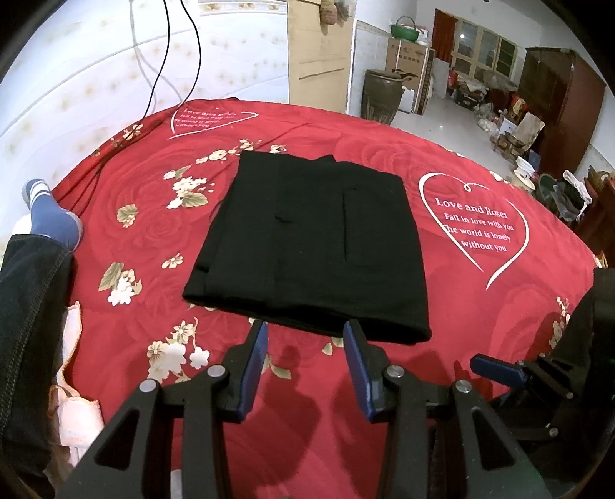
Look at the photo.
whats closer to the camera the spot at pixel (x=468, y=223) or the black pants located at (x=311, y=245)
The spot at pixel (x=468, y=223) and the black pants located at (x=311, y=245) differ in depth, and the closer of them is the black pants located at (x=311, y=245).

Which one is more in the foreground, the spot at pixel (x=398, y=133) or the spot at pixel (x=283, y=459)?
Looking at the spot at pixel (x=398, y=133) and the spot at pixel (x=283, y=459), the camera sits closer to the spot at pixel (x=283, y=459).

By what amount is the spot at pixel (x=265, y=62) deeper than the spot at pixel (x=158, y=243)?
In this image, the spot at pixel (x=265, y=62) is behind the spot at pixel (x=158, y=243) by roughly 0.367 m.

The spot at pixel (x=158, y=243) from the black pants located at (x=311, y=245), distance?
The vector from the spot at pixel (x=158, y=243) to the black pants located at (x=311, y=245) has a length of 0.176 m.

Tell me how far into the scene the spot at pixel (x=135, y=280) sits, measured from the camera.
The camera sees the spot at pixel (x=135, y=280) at a depth of 0.208 m.

